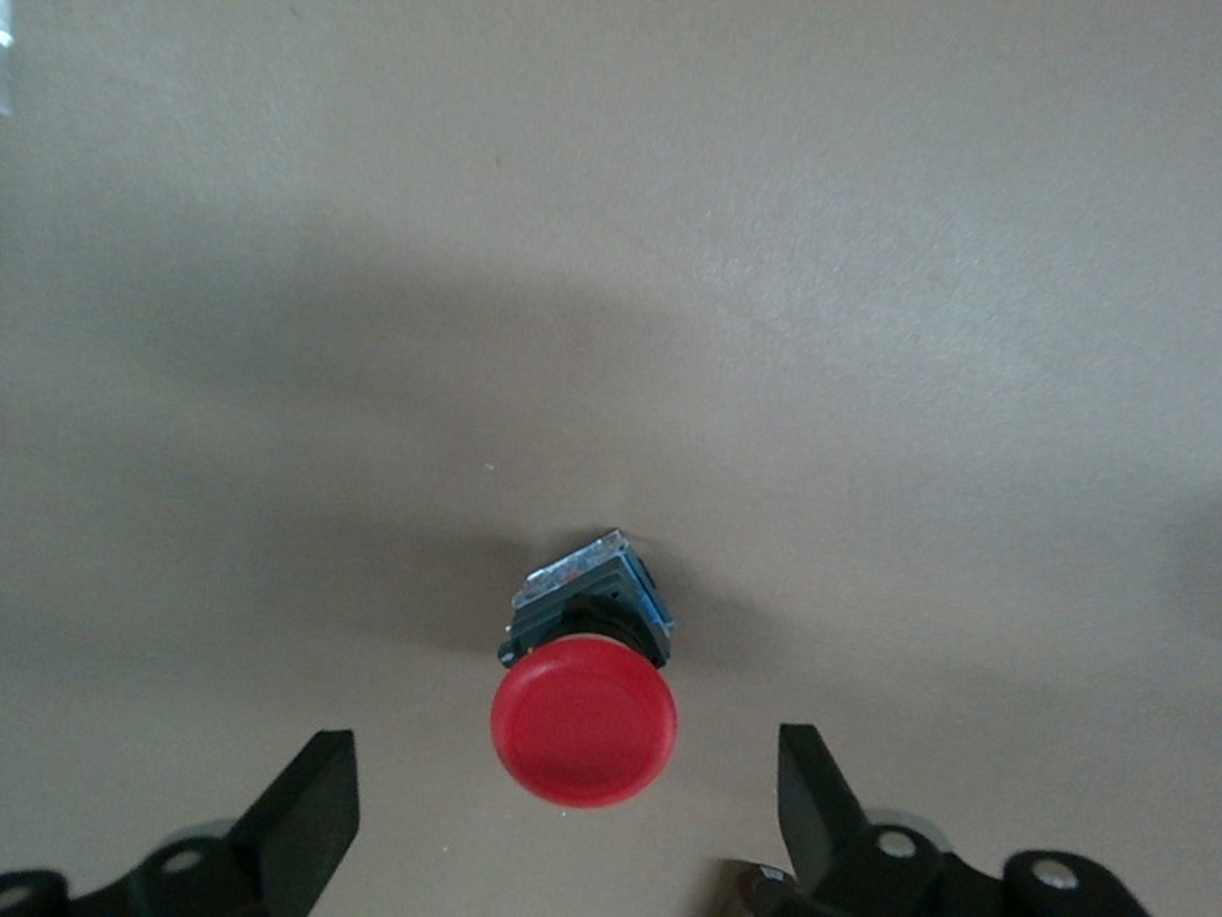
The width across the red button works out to four centimetres.
